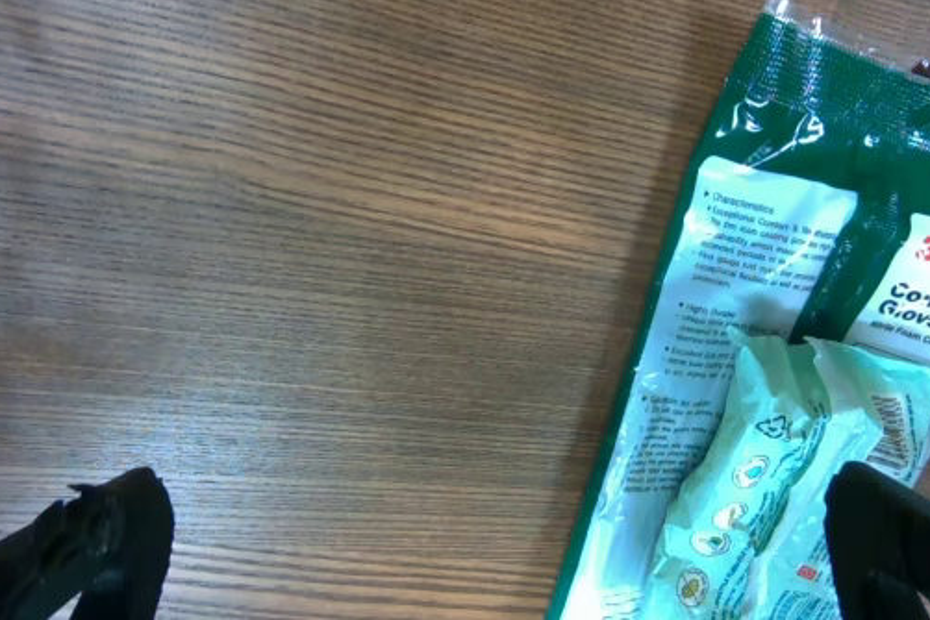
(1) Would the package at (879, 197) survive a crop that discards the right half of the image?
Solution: No.
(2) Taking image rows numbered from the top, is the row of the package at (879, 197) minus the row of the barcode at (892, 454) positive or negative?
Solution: Negative.
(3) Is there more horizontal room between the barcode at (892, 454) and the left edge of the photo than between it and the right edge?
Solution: Yes.
